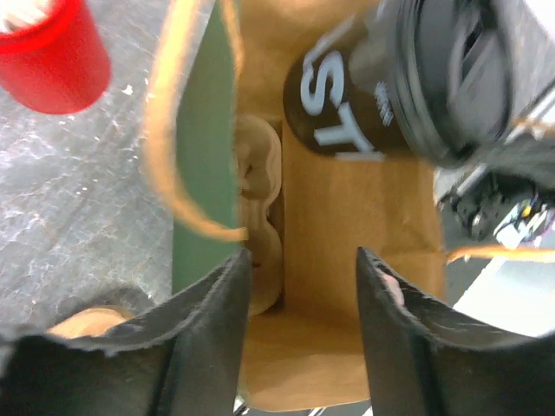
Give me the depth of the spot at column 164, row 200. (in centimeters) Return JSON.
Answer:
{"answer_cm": 42.8}
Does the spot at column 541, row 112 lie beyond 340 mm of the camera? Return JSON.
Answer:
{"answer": true}
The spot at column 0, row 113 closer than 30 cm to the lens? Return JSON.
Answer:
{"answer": false}
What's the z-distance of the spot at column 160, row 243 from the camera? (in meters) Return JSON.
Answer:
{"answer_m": 0.422}
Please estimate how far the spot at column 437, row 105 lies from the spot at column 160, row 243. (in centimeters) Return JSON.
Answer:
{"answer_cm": 35.1}
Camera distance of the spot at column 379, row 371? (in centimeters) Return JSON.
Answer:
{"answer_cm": 9.6}
